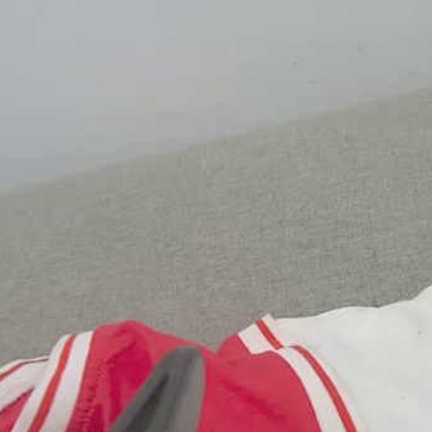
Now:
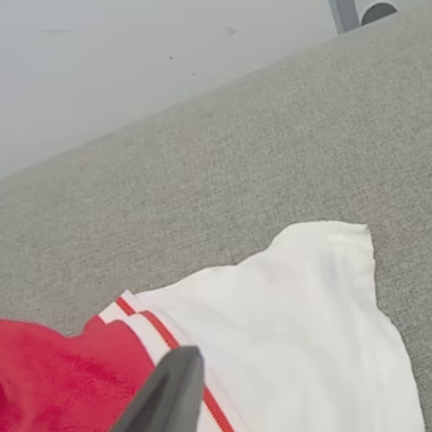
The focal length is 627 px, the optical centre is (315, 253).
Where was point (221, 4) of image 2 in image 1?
[354, 19]
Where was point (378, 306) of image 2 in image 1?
out of view
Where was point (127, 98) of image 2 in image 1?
[245, 97]
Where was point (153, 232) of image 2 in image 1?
[288, 254]
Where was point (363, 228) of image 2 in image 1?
out of view
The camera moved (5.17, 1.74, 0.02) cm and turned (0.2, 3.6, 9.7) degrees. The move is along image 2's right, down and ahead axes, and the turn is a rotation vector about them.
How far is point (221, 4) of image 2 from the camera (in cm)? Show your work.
Match in image 1: (354, 19)
Lens distortion: small
With the camera's turn undone = (354, 19) rotated by (-0.2, -3.6, -9.7) degrees = (275, 22)
Disparity in x = 275 - 221 = 54 px
Pixels from centre = 275 - 315 = -40 px
Depth = (focal length · move right - pixels from centre · move ahead) / disparity = (627 · 5.17 - (-40) · 0.02) / 54 = (3241.59 - (-0.8)) / 54 = 3242.39 / 54 = 60.0 cm
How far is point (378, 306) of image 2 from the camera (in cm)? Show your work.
Match in image 1: out of view, so can't triangulate
Depth ≈ 26.4 cm
